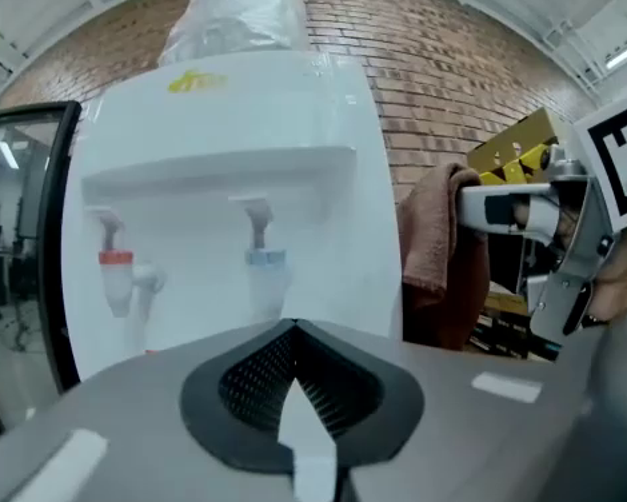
Input: How far from the camera would you say the surface at column 430, row 102 is in inches? Round it. Reply in plain English.
Output: Somewhere near 23 inches.
Input: need distance the surface at column 143, row 220 to the surface at column 179, row 257
[inches] Round it. Reply in plain English.
Output: They're about 2 inches apart.
Input: What's the range from the camera to the surface at column 143, row 220 in inches? Round it. Reply in plain English.
Output: Depth: 6 inches.
Input: which is nearer, the surface at column 200, row 167 or the surface at column 179, row 257
Reply in plain English.
Output: It looks like the surface at column 200, row 167 is nearer.
Input: How far does the camera sit from the surface at column 371, row 226 in inches? Round it. Reply in plain English.
Output: Its depth is about 5 inches.
Input: how far apart the surface at column 234, row 323 and the surface at column 430, row 102
[inches] Round it. Reply in plain English.
Output: I'd say 36 inches.
Input: Please report the distance between the lens and the surface at column 155, row 214. [inches] Round it. Reply in plain English.
Output: Maybe 6 inches.
